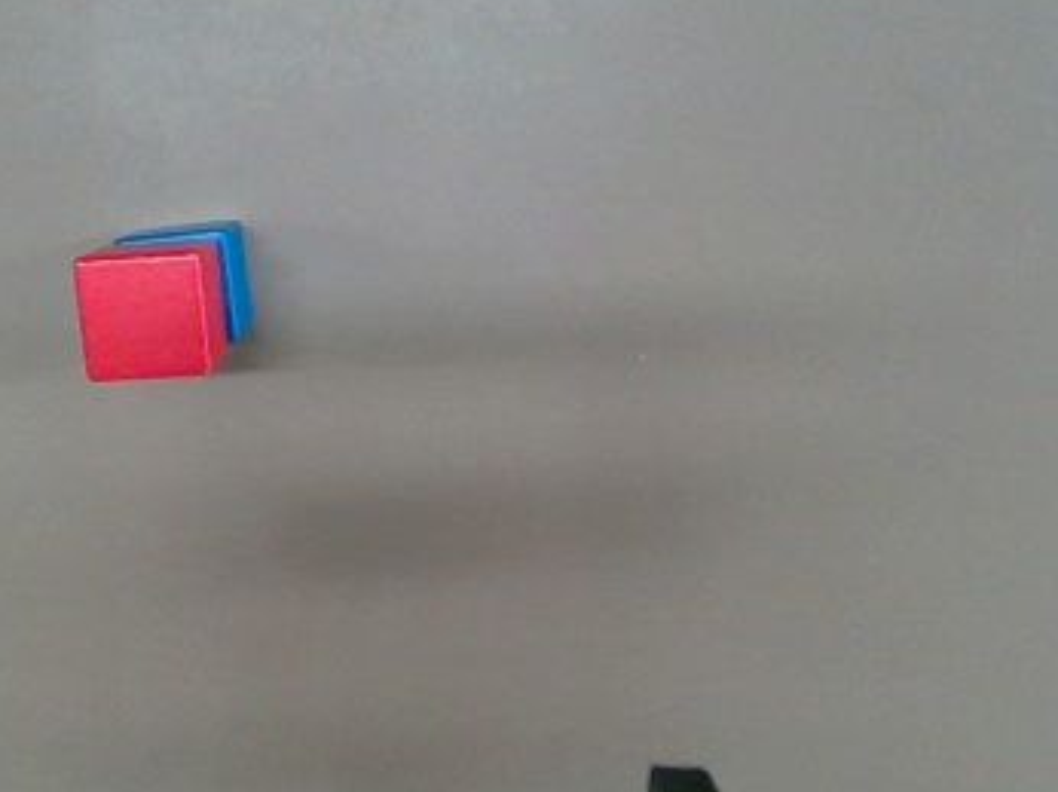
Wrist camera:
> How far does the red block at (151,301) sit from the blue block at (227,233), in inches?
I get 3.0 in.
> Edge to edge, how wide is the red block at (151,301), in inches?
Something like 2.1 in.
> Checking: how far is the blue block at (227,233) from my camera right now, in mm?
It's roughly 516 mm from the lens.
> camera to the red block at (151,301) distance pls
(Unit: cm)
About 45.1 cm.
